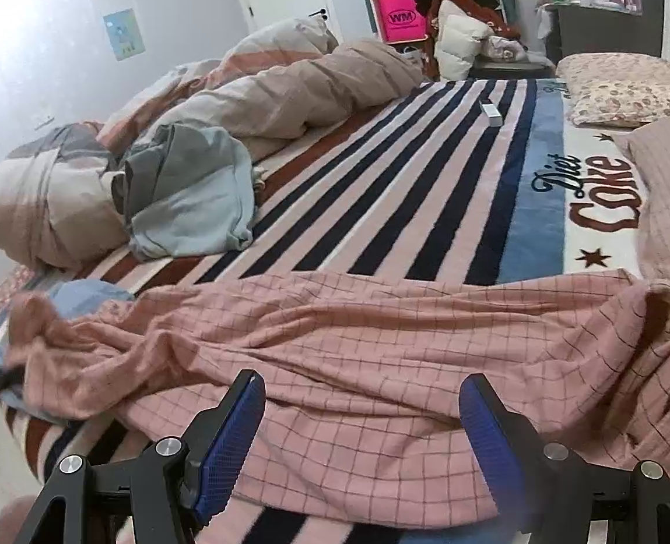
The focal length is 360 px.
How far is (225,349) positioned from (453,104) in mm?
833

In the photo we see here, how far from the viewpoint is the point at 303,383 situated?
0.860ft

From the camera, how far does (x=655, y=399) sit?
11.7 cm

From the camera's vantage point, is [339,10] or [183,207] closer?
[183,207]

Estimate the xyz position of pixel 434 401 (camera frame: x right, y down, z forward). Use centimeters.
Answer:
(6.4, 8.4, 21.7)

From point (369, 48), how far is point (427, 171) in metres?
0.557

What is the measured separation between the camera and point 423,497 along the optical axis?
17.6 centimetres

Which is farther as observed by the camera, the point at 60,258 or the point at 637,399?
the point at 60,258

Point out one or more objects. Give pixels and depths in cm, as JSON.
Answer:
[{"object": "striped blanket", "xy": [425, 169], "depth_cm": 56.2}, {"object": "rolled duvet", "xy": [227, 110], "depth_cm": 72.1}]

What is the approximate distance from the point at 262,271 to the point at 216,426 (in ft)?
1.228

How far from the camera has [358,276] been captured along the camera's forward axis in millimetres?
378

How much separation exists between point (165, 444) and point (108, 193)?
665mm

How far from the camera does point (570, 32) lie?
83.8 cm

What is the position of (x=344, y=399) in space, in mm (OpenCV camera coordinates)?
(6, 89, 242)

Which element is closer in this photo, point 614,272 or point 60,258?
point 614,272

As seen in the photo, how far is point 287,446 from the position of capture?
8.68 inches

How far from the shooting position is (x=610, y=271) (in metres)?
0.251

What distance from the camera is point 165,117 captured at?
2.328ft
